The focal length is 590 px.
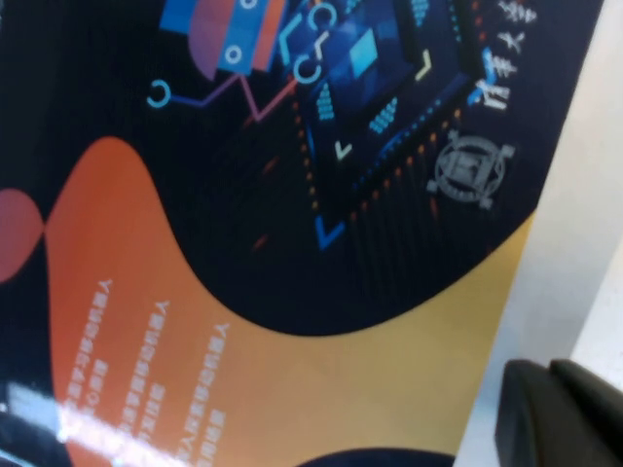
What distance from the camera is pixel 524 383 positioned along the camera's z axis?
10.4cm

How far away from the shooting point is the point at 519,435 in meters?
0.10

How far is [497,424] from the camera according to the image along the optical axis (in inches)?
4.78

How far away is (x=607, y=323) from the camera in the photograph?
0.575ft

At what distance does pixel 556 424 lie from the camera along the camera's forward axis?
90 millimetres

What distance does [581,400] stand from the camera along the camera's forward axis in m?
0.10

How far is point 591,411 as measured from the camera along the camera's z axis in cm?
9.5

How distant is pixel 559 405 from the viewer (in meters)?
0.10
